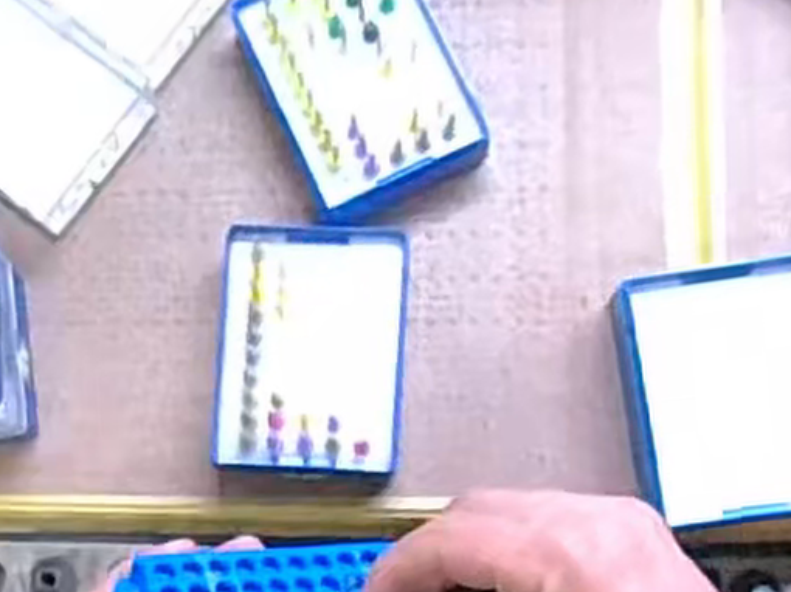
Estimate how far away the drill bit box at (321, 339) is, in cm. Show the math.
Opposite edges: (308, 227), (308, 479)
True size ~ 11.0 cm
Size in the image = 479 - 227 = 252 px
Focal length ~ 1170 px
Depth = focal length * true size / size in the image = 1170 * 11.0 / 252 = 51.1 cm
